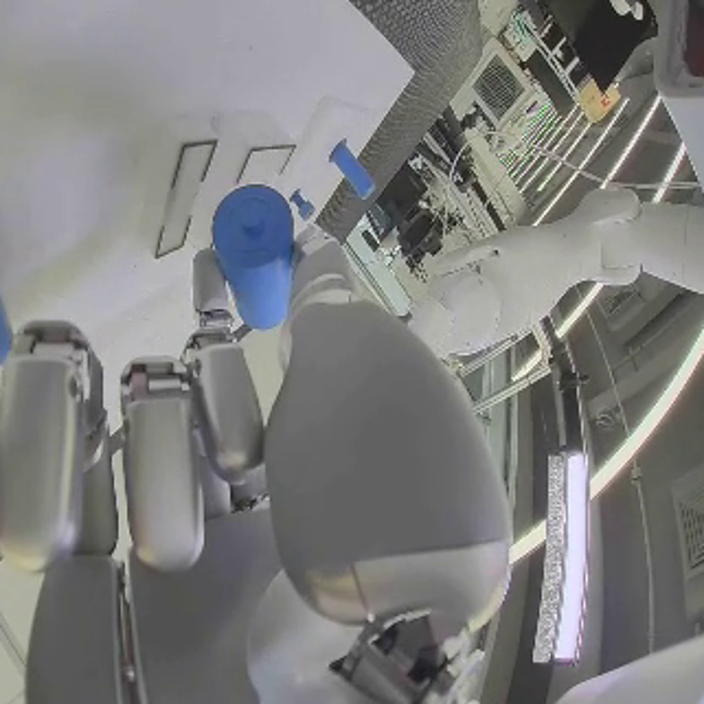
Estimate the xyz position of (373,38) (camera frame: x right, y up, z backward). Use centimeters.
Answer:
(2.5, 16.4, -15.4)

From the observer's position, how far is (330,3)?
0.102 m

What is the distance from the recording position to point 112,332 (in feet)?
0.448

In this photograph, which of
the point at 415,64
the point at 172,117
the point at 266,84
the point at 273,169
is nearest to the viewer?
the point at 172,117

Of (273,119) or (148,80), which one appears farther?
(273,119)

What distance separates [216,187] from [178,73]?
52mm

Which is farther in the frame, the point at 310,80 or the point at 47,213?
the point at 310,80

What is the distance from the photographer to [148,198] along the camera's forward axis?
0.319 ft

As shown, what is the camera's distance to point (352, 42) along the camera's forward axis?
0.459 feet

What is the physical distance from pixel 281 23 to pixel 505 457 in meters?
2.827

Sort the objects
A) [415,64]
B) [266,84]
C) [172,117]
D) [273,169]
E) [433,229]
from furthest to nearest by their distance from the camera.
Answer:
[433,229] → [415,64] → [273,169] → [266,84] → [172,117]

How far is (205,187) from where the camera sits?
11.2 centimetres

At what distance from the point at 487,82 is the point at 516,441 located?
2426 millimetres

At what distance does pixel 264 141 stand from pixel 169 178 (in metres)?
0.051

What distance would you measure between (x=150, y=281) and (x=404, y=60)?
0.258 metres

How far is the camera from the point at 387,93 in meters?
0.240

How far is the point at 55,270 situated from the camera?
73 mm

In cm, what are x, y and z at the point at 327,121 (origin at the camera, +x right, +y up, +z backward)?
(-1.2, 13.2, -18.7)

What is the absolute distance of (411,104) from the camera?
12.94 inches

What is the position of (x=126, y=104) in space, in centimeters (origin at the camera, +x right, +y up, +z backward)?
(-6.8, 6.4, -6.0)

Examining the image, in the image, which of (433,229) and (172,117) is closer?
(172,117)

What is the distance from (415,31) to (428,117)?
325 mm

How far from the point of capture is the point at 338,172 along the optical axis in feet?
0.971
